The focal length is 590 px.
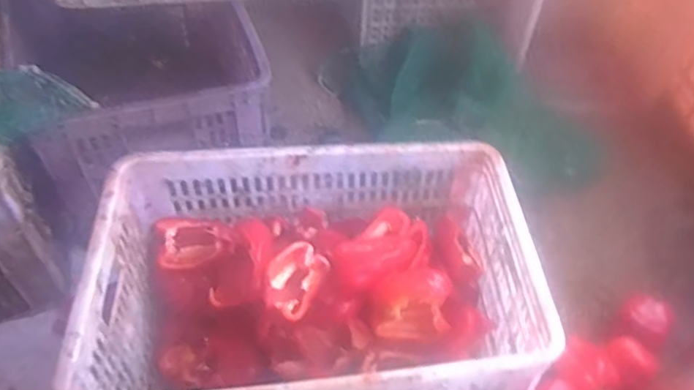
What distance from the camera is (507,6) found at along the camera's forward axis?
1.281m

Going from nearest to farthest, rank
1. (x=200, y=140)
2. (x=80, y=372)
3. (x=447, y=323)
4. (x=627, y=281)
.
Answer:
(x=80, y=372)
(x=447, y=323)
(x=200, y=140)
(x=627, y=281)

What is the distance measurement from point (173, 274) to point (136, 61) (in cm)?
72.5

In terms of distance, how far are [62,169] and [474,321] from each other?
0.643m

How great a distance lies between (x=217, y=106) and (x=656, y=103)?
3.453ft

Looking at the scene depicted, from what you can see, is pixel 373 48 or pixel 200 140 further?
pixel 373 48

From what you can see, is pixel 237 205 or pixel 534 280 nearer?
pixel 534 280

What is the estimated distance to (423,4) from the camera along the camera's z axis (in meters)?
1.313

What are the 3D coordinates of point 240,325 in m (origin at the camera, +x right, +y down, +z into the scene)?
(-0.149, 0.186, 0.845)

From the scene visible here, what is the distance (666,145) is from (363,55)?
0.769 meters

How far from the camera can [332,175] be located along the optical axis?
85.5 cm

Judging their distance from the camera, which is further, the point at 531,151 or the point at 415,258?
the point at 531,151

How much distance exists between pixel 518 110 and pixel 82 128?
785 mm

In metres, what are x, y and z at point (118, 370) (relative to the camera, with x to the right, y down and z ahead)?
(-0.269, 0.210, 0.721)

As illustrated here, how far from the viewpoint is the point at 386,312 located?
745 mm

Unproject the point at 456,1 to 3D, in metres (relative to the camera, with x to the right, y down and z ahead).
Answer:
(0.245, -0.425, 1.310)

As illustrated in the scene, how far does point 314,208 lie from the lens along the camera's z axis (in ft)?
2.959

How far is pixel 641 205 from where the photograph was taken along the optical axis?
1.251 m

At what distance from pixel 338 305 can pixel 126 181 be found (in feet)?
1.050

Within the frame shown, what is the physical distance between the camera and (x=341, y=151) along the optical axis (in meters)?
0.825

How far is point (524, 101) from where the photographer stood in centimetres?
122.2

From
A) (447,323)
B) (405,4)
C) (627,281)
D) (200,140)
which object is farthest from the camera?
(405,4)

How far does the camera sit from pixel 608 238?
1142 mm
